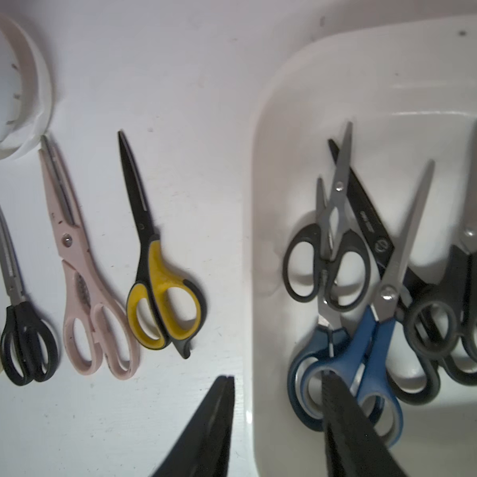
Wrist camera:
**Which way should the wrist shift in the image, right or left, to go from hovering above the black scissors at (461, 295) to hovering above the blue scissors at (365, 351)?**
left

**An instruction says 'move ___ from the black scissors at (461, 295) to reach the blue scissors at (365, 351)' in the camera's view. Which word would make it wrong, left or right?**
right

